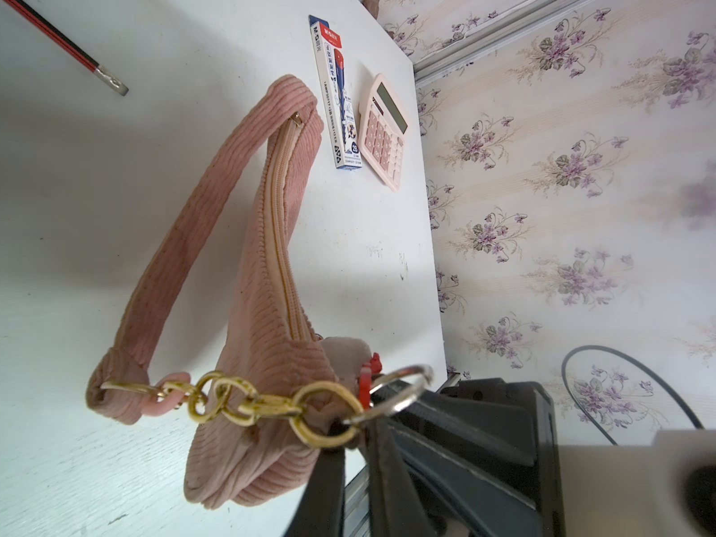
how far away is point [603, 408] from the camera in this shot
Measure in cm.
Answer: 62.5 centimeters
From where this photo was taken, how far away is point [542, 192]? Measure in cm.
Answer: 66.2 centimeters
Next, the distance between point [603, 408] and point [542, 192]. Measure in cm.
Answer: 44.6 centimeters
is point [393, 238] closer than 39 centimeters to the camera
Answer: no
